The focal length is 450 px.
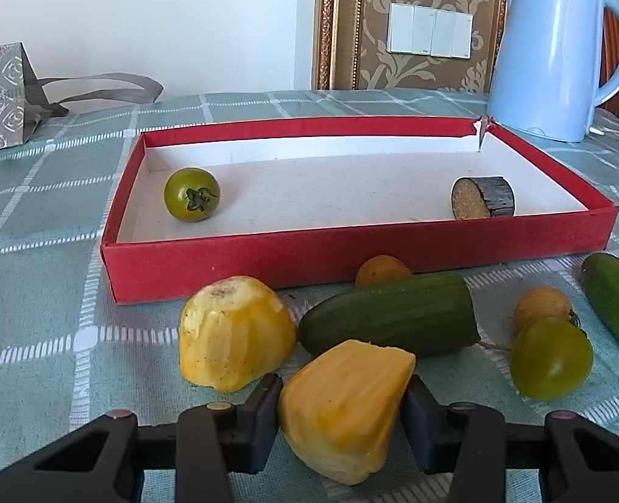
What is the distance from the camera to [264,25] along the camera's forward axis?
731mm

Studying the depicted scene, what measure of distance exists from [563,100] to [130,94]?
57.4 centimetres

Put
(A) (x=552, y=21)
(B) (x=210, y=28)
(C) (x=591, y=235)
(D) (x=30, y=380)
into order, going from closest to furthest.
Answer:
(D) (x=30, y=380), (C) (x=591, y=235), (A) (x=552, y=21), (B) (x=210, y=28)

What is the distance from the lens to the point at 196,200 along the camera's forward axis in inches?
10.37

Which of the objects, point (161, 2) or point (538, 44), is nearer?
point (538, 44)

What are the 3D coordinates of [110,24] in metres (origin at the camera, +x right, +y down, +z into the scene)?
(-0.338, -0.382, 0.645)

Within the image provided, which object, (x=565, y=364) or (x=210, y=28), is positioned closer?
(x=565, y=364)

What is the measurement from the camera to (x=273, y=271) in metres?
0.215

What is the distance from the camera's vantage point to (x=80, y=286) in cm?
22.0

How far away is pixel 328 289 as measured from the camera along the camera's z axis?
0.229 meters

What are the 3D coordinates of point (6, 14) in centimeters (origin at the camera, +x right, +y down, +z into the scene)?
(-51.8, -40.4, 56.6)

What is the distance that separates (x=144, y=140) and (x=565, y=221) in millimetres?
312

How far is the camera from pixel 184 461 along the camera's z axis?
0.076 metres

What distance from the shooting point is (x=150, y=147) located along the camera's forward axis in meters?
0.349

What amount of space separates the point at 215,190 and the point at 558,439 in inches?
9.30

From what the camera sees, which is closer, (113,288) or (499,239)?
(113,288)

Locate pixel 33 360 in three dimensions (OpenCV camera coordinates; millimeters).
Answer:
(-125, 47, 174)

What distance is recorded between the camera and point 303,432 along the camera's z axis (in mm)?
122

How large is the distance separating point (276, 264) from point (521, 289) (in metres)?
0.135

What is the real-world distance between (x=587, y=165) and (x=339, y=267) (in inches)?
15.57

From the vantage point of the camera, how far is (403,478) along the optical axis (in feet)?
0.449

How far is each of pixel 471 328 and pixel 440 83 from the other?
72.6 cm

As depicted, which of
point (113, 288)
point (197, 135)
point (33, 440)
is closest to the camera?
point (33, 440)
